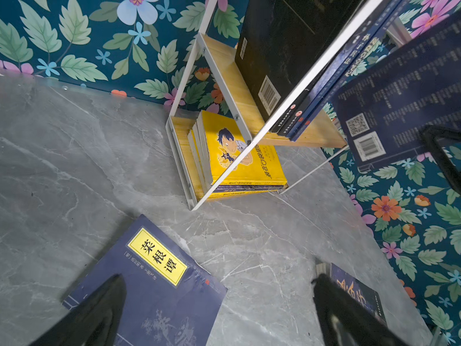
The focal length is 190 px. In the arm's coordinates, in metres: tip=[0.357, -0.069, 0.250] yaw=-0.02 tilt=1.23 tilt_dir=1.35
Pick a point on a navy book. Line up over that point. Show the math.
Navy book: pixel (175, 296)
Where the gripper would land: (134, 329)
Offset right in the picture ≈ 0.047 m
Offset up in the picture ≈ 0.037 m
Picture right, in the arm's axes = (cos(yaw), sin(yaw)) = (cos(-0.02), sin(-0.02)) = (1.000, -0.020)
Picture up, in the arm's axes = (-sin(yaw), cos(yaw)) = (0.020, 1.000)
Move = offset right × picture right + offset up × picture up = 0.047 × (1.000, -0.020) + 0.037 × (0.020, 1.000) = (0.048, 0.036) m
New position = tip + move = (0.357, -0.069) + (0.048, 0.036) = (0.405, -0.033) m
Length of the move = √(0.048² + 0.036²) = 0.060 m
Lined up already (within 0.02 m)? 0.060 ≥ 0.02, so no
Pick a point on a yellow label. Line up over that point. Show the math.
Yellow label: pixel (144, 244)
Where the gripper would land: (134, 329)
Offset right in the picture ≈ -0.014 m (measured in the arm's xy plane; from this camera angle, the point appears right of the landing spot)
Offset up in the picture ≈ 0.095 m
Picture right, in the arm's axes = (cos(yaw), sin(yaw)) = (cos(-0.02), sin(-0.02)) = (1.000, -0.020)
Picture up, in the arm's axes = (-sin(yaw), cos(yaw)) = (0.020, 1.000)
Move = offset right × picture right + offset up × picture up = -0.014 × (1.000, -0.020) + 0.095 × (0.020, 1.000) = (-0.012, 0.095) m
New position = tip + move = (0.357, -0.069) + (-0.012, 0.095) = (0.345, 0.026) m
Length of the move = √((-0.012)² + 0.095²) = 0.096 m
Lined up already (within 0.02 m)? 0.096 ≥ 0.02, so no
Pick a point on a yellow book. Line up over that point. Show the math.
Yellow book: pixel (258, 169)
Where the gripper would land: (134, 329)
Offset right in the picture ≈ 0.175 m
Offset up in the picture ≈ 0.261 m
Picture right, in the arm's axes = (cos(yaw), sin(yaw)) = (cos(-0.02), sin(-0.02)) = (1.000, -0.020)
Picture up, in the arm's axes = (-sin(yaw), cos(yaw)) = (0.020, 1.000)
Move = offset right × picture right + offset up × picture up = 0.175 × (1.000, -0.020) + 0.261 × (0.020, 1.000) = (0.180, 0.258) m
New position = tip + move = (0.357, -0.069) + (0.180, 0.258) = (0.537, 0.189) m
Length of the move = √(0.180² + 0.258²) = 0.315 m
Lined up already (within 0.02 m)? 0.315 ≥ 0.02, so no
